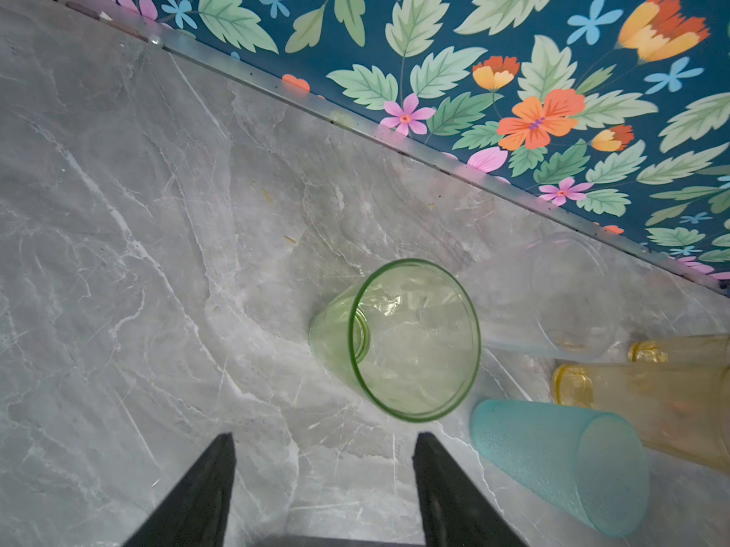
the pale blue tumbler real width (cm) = 7.7
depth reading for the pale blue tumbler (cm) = 22.5
